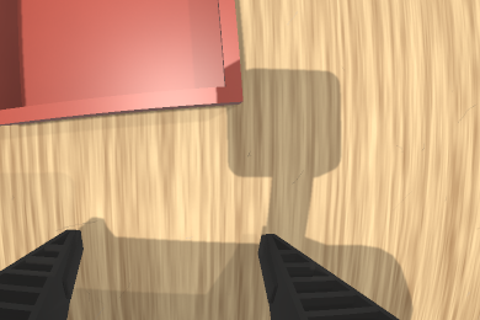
> So if I just push forward from here, do I pass within 40 millimeters of the tray at (102,0)? Write 1 for yes and 0 for no.
0
> So if I just push forward from here, do I pass within 38 millimeters of point (384,149)? Write 1 for yes and 0 for no.
0
> Forward gap along the gripper's axis between gripper tips and the tray at (102,0) (mm)? A rough figure will do. Number only.
49
> Forward distance along the gripper's axis, fingertips to point (384,149) (mm)? A rough figure will do. Number only.
20
